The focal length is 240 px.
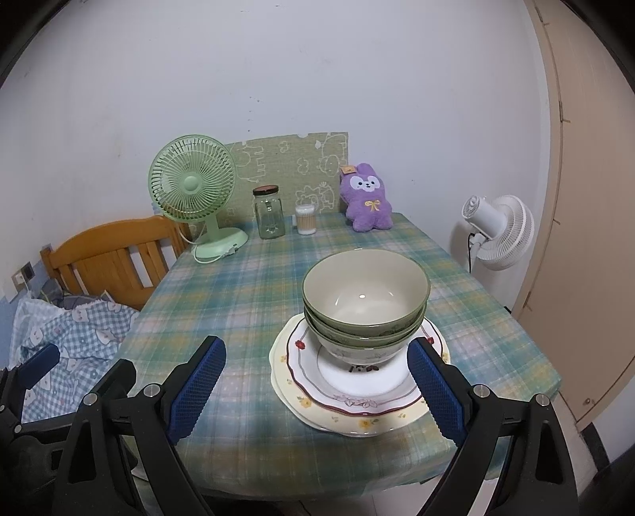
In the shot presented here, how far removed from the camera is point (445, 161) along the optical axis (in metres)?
0.73

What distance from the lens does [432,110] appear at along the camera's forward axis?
2.073ft

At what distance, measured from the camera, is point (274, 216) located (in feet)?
2.10

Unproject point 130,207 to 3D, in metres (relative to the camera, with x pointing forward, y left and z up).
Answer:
(0.681, 0.677, 0.236)

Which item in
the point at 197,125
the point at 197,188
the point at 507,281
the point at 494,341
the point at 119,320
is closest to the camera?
the point at 494,341

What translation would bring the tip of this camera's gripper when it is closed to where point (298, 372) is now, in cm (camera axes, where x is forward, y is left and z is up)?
(11.1, 2.0, -6.8)

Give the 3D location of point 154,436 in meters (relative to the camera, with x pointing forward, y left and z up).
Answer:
(0.047, 0.046, -0.047)

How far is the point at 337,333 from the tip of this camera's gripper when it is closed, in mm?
72

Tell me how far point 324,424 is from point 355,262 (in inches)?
7.02

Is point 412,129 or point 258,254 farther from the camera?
point 412,129

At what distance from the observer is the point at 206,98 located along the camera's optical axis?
55.2 cm

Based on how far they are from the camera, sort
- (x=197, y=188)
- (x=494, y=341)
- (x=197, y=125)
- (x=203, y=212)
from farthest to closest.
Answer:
1. (x=197, y=125)
2. (x=203, y=212)
3. (x=197, y=188)
4. (x=494, y=341)

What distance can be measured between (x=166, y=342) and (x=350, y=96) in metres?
0.79

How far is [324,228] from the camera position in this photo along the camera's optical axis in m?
0.71

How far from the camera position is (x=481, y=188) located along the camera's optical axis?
2.587 feet

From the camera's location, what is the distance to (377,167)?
0.73m

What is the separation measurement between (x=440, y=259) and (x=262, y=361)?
17.27 inches

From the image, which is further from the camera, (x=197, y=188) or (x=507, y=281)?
(x=507, y=281)

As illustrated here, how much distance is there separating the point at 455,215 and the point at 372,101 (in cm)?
53.4

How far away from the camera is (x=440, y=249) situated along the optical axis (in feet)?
1.81

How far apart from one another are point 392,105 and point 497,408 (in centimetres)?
83.3

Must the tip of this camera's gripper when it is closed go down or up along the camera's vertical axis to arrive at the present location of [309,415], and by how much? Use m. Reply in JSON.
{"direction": "down", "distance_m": 0.098}

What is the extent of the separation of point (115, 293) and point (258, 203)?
2.657ft

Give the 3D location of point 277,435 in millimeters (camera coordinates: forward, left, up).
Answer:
(221, 42, -177)

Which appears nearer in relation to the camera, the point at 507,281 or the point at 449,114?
the point at 449,114

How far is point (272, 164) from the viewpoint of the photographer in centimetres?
69.7

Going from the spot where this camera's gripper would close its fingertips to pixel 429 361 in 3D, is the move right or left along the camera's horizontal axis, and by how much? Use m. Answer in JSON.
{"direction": "right", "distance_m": 0.047}
